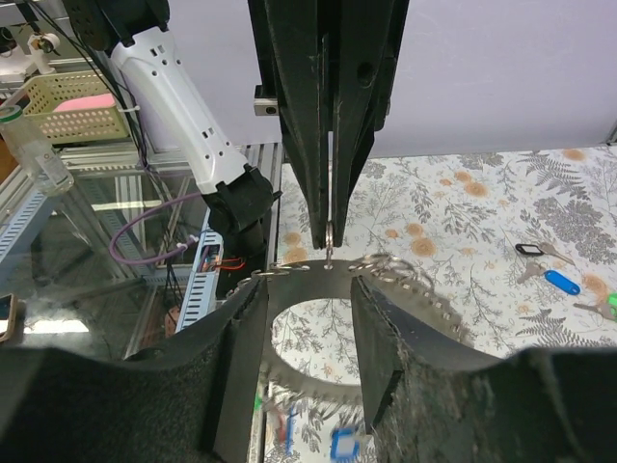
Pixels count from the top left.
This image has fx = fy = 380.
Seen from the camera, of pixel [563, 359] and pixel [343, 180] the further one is pixel [343, 180].
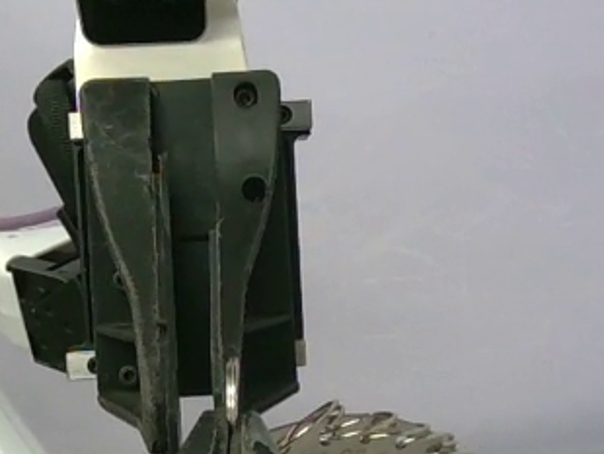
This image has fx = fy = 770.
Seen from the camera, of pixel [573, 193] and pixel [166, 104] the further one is pixel [573, 193].
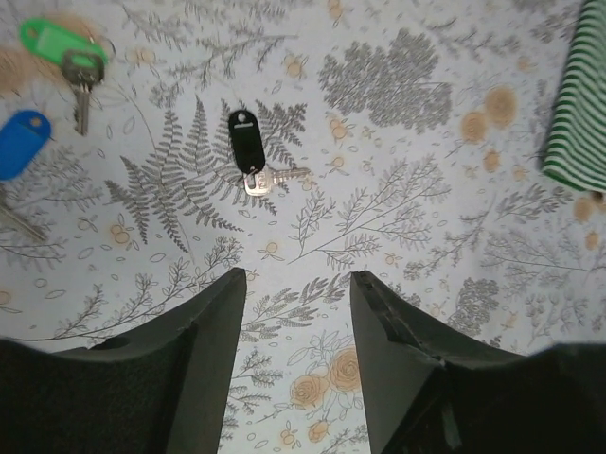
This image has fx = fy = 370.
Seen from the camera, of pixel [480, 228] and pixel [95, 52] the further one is pixel [480, 228].
